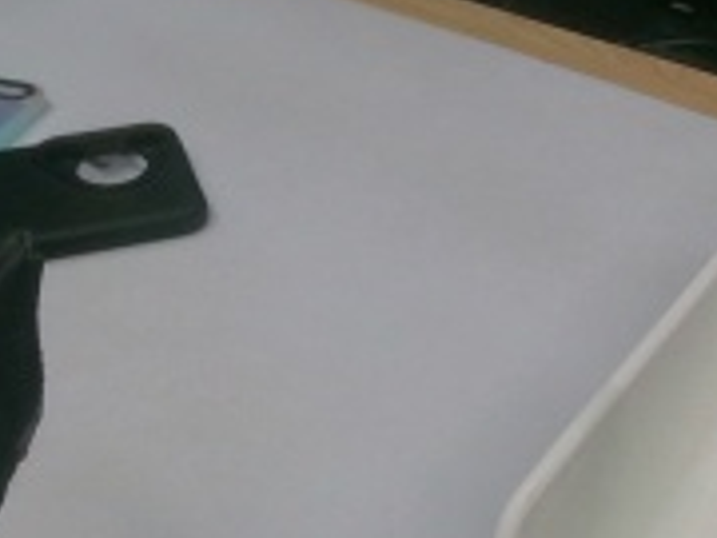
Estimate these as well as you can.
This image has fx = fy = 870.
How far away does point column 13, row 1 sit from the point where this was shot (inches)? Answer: 21.2 in
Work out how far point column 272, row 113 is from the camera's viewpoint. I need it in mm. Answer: 426 mm
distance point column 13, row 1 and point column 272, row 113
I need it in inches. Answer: 9.1 in
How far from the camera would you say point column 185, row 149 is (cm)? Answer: 39.7 cm
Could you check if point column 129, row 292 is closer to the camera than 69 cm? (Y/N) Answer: Y
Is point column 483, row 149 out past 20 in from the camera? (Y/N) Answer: N
